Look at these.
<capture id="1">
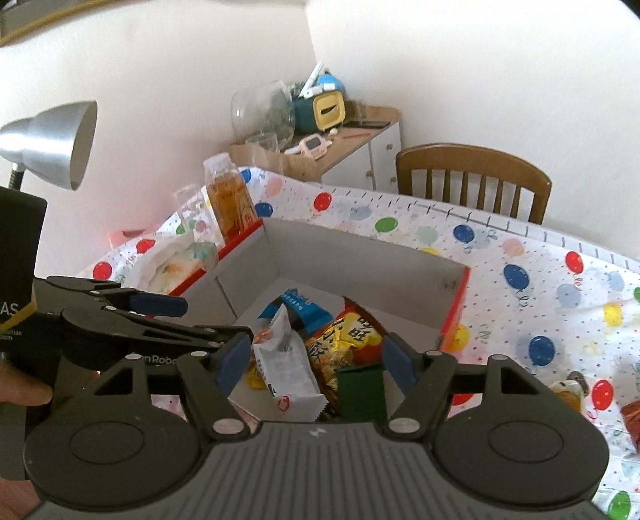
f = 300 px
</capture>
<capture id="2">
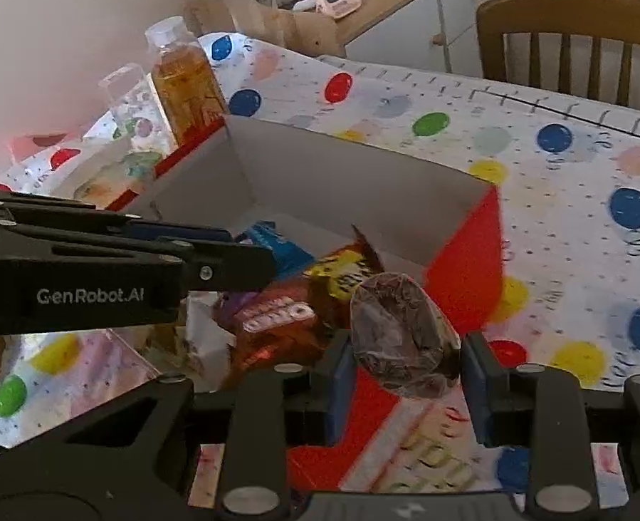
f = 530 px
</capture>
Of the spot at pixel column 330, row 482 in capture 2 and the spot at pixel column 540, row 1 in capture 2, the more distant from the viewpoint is the spot at pixel column 540, row 1 in capture 2.
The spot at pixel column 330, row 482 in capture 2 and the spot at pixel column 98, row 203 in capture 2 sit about 34.1 centimetres from each other.
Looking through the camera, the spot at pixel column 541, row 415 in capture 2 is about 7.6 centimetres away.
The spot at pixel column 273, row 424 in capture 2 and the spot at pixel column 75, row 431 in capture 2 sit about 3.2 centimetres from each other.
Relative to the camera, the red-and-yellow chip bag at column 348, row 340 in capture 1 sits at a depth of 27.6 centimetres.
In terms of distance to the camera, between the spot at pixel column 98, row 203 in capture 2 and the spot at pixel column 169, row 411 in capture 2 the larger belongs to the spot at pixel column 98, row 203 in capture 2.
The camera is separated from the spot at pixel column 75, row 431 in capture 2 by 7.5 centimetres.
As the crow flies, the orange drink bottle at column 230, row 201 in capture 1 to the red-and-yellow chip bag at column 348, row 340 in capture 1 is 29.0 centimetres.
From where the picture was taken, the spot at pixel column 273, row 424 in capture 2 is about 7.9 centimetres away.
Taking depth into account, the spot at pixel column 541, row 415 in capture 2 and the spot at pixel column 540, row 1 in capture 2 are 82.3 centimetres apart.
